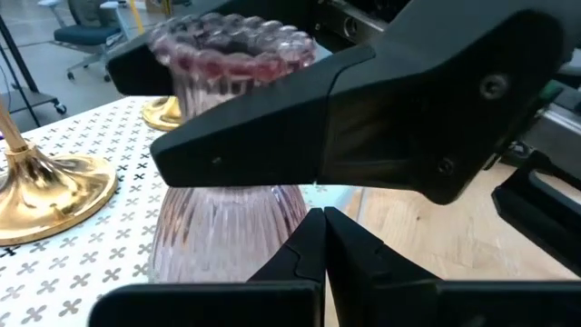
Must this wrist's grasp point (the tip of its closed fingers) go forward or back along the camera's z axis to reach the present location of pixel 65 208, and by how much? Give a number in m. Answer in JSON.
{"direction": "forward", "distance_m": 0.028}

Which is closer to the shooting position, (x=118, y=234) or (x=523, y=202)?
(x=523, y=202)

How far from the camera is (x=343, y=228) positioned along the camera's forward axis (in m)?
0.086

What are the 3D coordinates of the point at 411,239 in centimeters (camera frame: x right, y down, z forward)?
(13.0, 8.0, 32.1)

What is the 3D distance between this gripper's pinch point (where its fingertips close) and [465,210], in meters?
0.329

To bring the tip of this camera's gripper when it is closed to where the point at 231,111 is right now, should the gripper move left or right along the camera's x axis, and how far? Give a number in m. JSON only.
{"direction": "left", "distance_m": 0.022}

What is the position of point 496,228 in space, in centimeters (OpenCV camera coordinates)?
(23.7, 7.2, 34.0)

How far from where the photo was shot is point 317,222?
0.296 ft

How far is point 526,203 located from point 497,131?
0.035 m

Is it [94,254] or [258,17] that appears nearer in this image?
[258,17]

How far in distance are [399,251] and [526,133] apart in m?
0.258

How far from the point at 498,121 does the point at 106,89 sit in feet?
11.047

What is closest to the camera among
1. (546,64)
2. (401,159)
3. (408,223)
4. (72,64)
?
(546,64)

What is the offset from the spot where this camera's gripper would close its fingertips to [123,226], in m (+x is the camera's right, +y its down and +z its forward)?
(-0.091, 0.010, 0.029)

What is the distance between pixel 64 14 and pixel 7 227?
4.095 meters

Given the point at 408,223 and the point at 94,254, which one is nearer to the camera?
the point at 94,254

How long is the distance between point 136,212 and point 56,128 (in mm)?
124

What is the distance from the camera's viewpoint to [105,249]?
0.128 m

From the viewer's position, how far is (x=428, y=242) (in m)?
0.319

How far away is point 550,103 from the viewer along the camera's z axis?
2.76 inches

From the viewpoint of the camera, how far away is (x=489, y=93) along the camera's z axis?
6.5cm

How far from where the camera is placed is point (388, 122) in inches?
3.03

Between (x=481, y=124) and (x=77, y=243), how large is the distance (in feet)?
0.523

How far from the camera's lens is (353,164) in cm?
7.8

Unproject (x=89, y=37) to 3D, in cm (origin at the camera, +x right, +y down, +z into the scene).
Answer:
(-194.9, -123.2, 278.3)

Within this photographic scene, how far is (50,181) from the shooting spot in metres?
0.143

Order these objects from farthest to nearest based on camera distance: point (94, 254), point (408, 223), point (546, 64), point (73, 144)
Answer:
point (408, 223)
point (73, 144)
point (94, 254)
point (546, 64)
